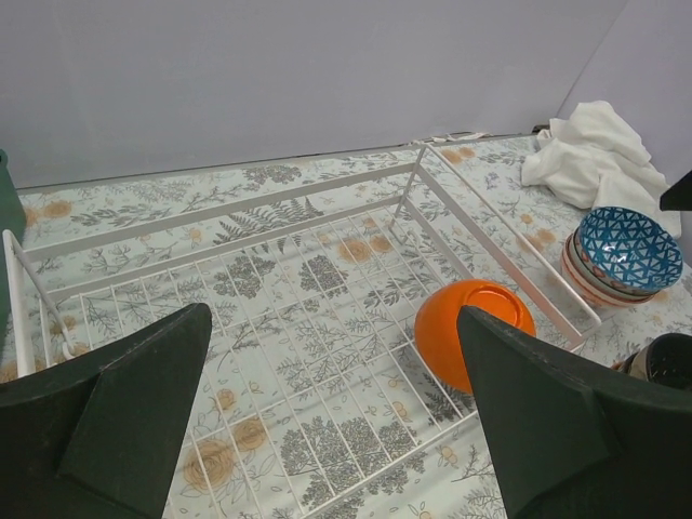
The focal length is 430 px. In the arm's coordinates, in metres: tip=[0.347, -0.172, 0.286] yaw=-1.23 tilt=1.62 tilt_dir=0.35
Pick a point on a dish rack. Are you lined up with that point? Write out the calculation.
Dish rack: at (325, 292)
Where the gripper would land if lowered vertically: (272, 503)
Error right in the picture ≈ 0.037 m
Error up in the picture ≈ 0.216 m
Picture right, in the arm's axes = (cos(yaw), sin(yaw)) = (cos(-1.23), sin(-1.23)) = (0.334, -0.942)
Picture up, in the arm's axes = (-sin(yaw), cos(yaw)) = (0.942, 0.334)
Move = error right × picture right + error up × picture up = 0.037 × (0.334, -0.942) + 0.216 × (0.942, 0.334) = (0.216, 0.037) m
Goal = tip + move = (0.347, -0.172) + (0.216, 0.037) = (0.563, -0.135) m
Distance to move = √(0.216² + 0.037²) = 0.219 m
Lined up (within 0.02 m)? 0.219 ≥ 0.02, so no
